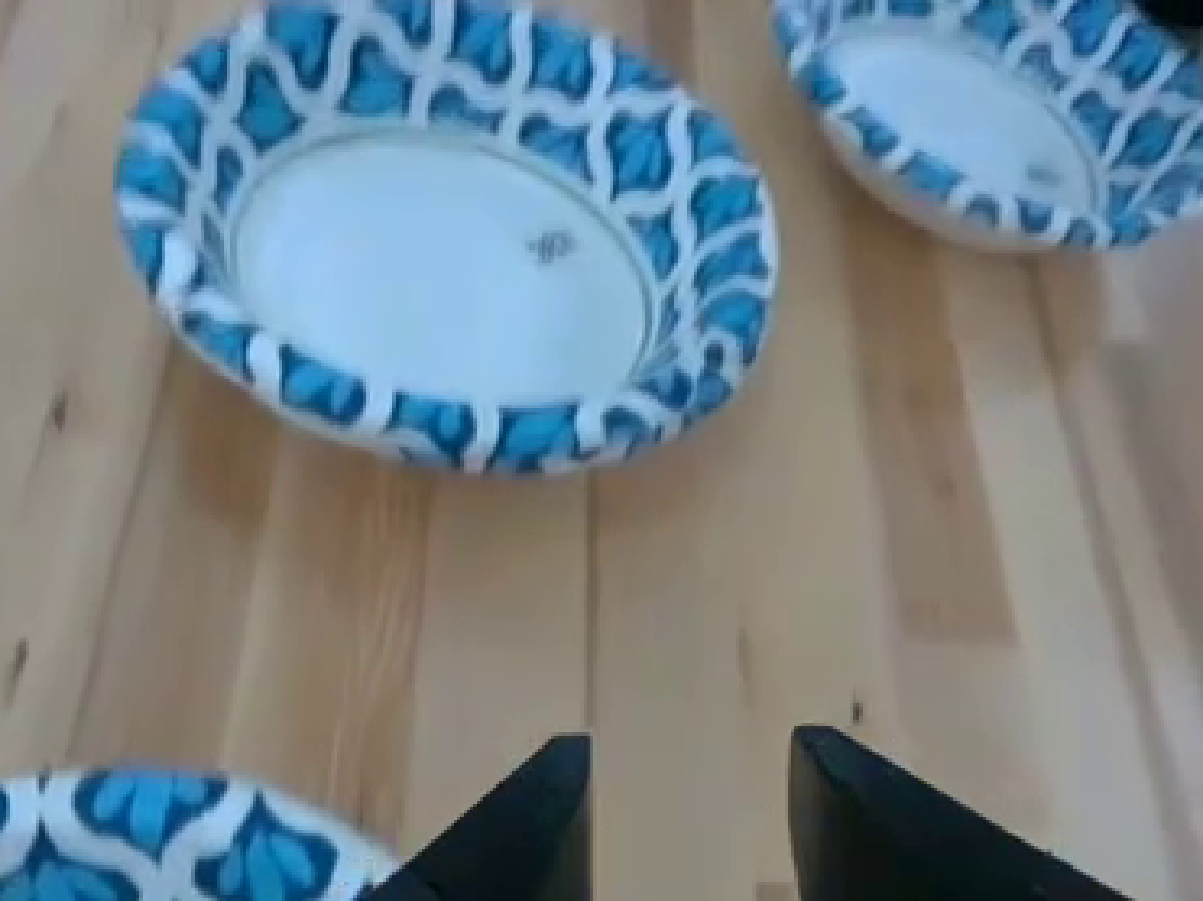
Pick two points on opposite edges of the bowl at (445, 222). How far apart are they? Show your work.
Real span ≈ 17.6 cm
Edges: (121, 236), (773, 236)
Apparent span = 773 - 121 = 652 px
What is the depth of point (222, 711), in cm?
25.2
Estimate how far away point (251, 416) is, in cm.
29.4
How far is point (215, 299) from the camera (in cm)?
25.0
